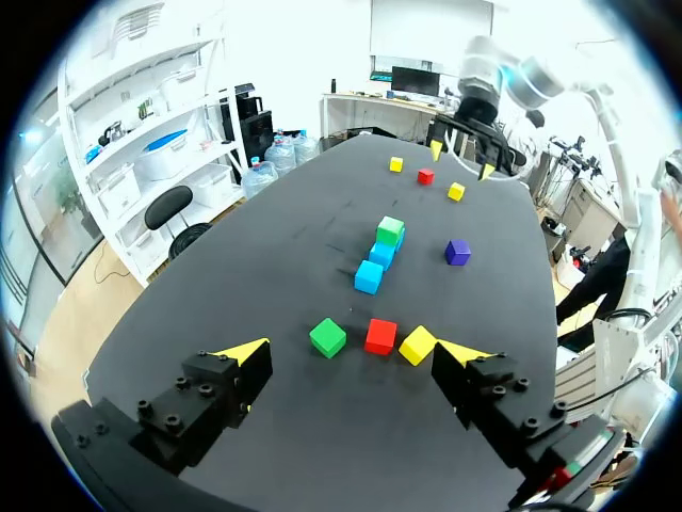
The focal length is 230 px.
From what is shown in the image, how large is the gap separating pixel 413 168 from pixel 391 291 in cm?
44.2

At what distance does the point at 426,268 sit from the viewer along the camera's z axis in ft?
1.115

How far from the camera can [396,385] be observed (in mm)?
222

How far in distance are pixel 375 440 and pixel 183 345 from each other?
27.4 cm

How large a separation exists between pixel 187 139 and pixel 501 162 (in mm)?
1940

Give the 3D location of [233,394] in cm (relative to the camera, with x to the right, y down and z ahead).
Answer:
(-4.4, 5.0, 6.4)

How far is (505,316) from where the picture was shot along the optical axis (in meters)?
0.278

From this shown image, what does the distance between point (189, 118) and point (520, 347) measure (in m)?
2.270

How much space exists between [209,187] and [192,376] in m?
1.682

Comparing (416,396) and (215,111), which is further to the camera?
(215,111)

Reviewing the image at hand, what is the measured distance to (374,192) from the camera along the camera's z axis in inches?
19.23

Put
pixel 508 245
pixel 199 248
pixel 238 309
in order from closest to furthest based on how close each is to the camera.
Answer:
1. pixel 238 309
2. pixel 199 248
3. pixel 508 245

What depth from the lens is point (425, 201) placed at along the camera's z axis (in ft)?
1.552

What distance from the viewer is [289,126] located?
2.232 metres

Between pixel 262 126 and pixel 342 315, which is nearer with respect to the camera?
pixel 342 315

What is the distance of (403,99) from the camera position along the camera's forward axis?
6.869 ft

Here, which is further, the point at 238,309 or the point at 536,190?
the point at 536,190

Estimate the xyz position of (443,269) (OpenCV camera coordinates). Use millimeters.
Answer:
(149, 14, 339)

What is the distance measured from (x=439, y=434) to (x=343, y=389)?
12.3 cm

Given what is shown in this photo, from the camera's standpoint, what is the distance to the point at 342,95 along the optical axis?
2.206m

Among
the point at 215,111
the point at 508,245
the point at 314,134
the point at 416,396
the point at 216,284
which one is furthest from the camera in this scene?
the point at 314,134

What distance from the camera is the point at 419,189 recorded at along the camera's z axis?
0.510m

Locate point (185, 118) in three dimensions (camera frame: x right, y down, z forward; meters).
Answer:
(-1.361, -1.169, 1.185)
